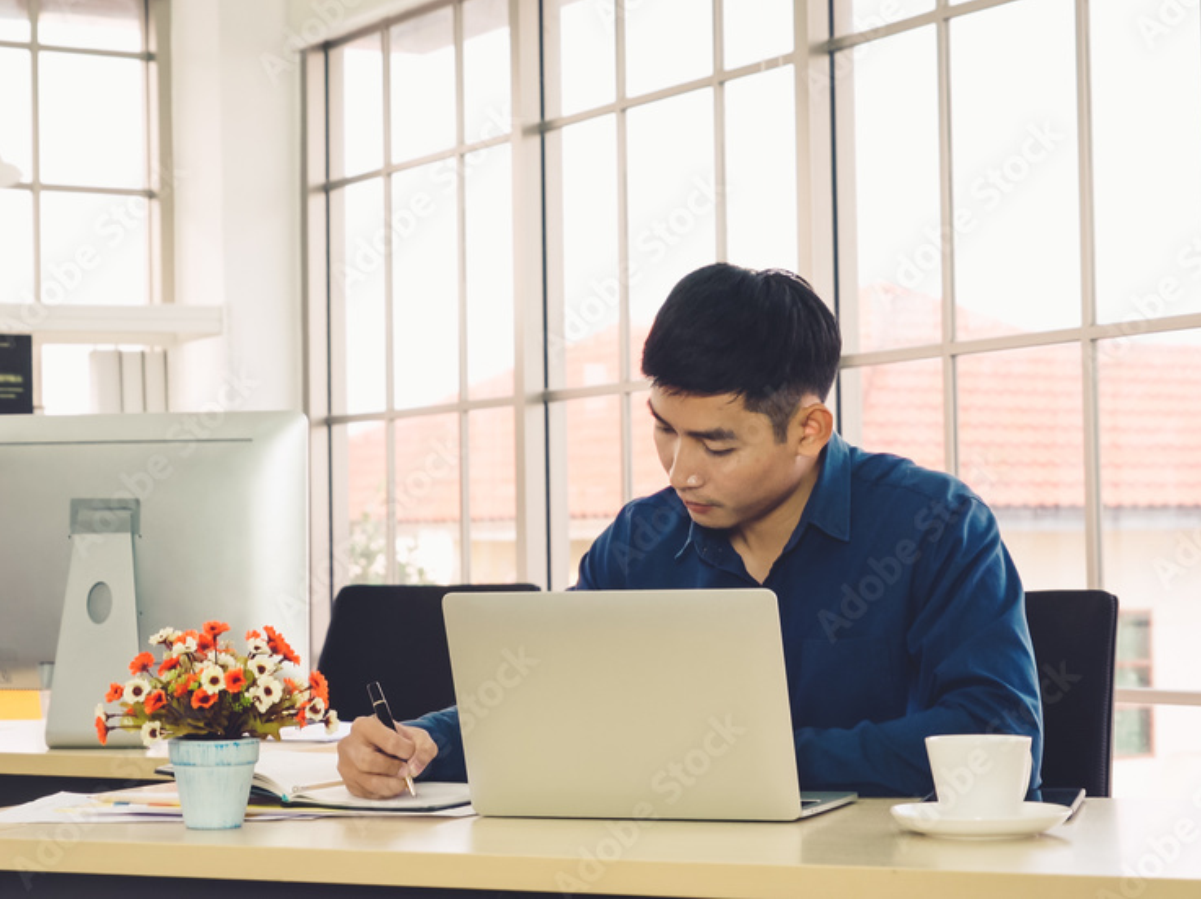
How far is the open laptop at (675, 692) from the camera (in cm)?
148.4
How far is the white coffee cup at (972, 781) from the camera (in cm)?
140.6
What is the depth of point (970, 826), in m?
1.384
